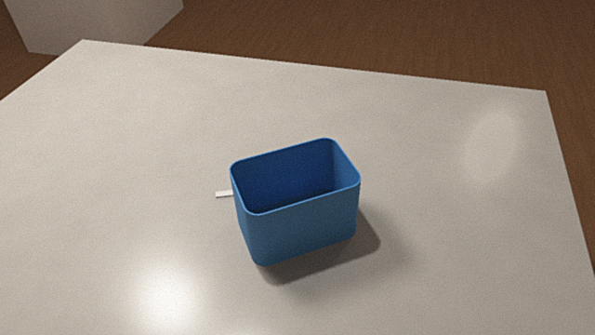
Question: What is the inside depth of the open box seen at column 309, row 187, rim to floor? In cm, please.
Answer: 8.5 centimetres.

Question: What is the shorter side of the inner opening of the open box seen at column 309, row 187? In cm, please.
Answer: 8.5 centimetres.

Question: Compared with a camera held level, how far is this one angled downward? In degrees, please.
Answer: 43 deg.

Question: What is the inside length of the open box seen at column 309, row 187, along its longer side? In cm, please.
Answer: 12.7 centimetres.

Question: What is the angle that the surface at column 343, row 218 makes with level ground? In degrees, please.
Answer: 90 deg.

